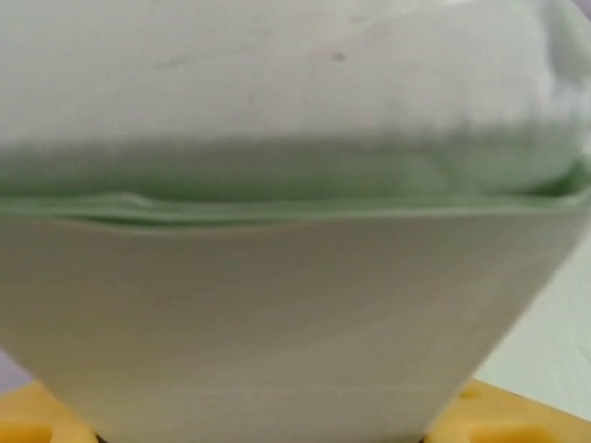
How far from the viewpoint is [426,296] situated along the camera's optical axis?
0.153 feet

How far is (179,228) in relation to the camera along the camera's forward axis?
0.130 feet

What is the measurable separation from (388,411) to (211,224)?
0.036 metres

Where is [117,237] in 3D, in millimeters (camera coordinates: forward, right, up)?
(40, -13, -1)

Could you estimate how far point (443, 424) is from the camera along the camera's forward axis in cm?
7.0

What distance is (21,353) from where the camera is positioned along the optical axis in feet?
0.172

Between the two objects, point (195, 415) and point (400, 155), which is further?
point (195, 415)

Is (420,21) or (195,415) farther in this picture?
(195,415)

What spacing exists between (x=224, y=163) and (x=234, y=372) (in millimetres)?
25

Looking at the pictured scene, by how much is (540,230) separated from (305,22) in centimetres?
2.3

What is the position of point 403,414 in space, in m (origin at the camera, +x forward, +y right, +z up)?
(0.065, 0.012, -0.021)

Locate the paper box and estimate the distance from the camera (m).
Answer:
(237, 47), 0.042 m

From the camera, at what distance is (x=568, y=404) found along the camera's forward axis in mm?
146

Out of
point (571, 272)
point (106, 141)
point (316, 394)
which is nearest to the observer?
point (106, 141)

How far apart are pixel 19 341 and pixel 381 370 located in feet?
0.110

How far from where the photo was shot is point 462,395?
77mm

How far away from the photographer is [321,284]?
0.045 metres

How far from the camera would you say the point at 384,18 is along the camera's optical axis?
4.3 cm
